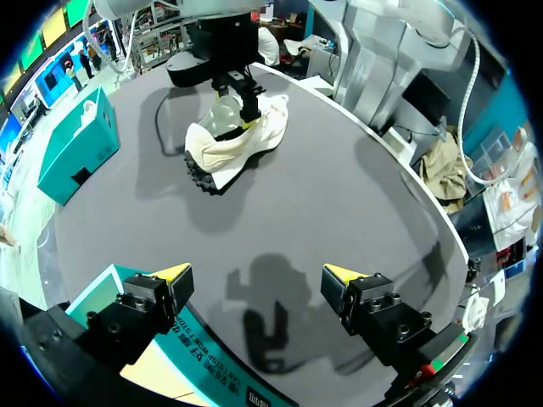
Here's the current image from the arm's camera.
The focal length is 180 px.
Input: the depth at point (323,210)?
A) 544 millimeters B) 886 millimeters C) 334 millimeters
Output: C
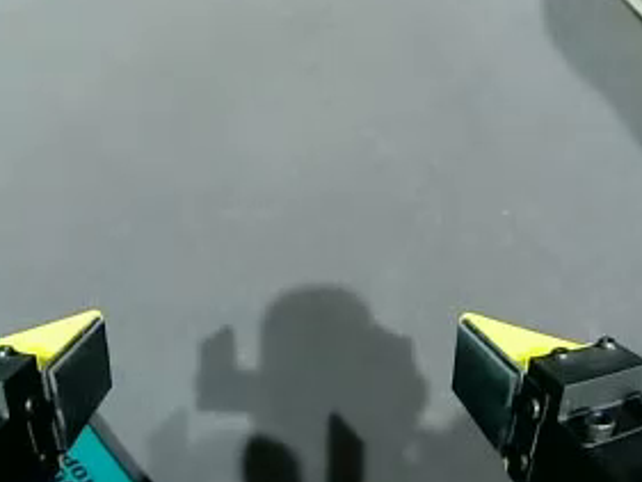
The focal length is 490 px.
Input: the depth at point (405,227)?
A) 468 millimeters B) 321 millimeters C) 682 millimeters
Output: B
